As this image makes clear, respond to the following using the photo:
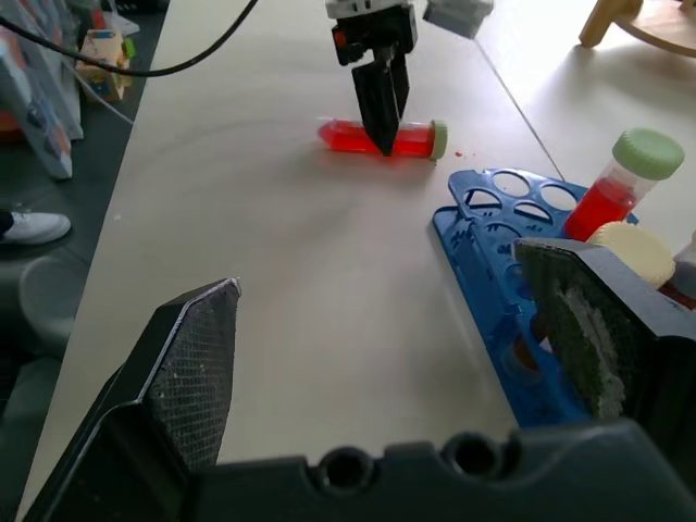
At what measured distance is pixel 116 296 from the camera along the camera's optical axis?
266mm

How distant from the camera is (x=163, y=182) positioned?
1.078 feet

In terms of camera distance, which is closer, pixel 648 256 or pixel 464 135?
pixel 648 256

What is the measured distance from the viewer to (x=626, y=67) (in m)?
0.577

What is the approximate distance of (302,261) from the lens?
0.305 meters

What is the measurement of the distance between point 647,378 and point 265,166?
327mm

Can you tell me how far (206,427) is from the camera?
77mm

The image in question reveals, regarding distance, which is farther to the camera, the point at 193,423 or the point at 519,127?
the point at 519,127

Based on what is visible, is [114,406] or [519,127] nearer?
[114,406]

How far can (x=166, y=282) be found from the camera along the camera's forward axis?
0.908 ft

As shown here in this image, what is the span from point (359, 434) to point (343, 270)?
0.113 m

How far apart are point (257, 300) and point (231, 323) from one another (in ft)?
0.612

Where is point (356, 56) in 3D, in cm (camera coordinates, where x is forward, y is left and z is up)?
(31.8, -1.0, 15.1)

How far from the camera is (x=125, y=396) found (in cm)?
6.0

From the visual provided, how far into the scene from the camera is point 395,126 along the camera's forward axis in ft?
1.126

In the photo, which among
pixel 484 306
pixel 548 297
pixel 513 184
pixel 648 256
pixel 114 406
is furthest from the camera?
pixel 513 184

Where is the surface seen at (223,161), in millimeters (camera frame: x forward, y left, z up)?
(352, 97, 81)

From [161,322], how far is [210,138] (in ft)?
1.064

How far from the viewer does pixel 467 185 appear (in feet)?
1.009

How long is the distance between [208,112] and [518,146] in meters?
0.301

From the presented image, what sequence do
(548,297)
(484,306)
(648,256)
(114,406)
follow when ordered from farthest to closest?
1. (484,306)
2. (648,256)
3. (548,297)
4. (114,406)

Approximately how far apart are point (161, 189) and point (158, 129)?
0.072 m

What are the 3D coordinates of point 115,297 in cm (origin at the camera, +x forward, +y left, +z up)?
(26.6, 14.1, -2.3)
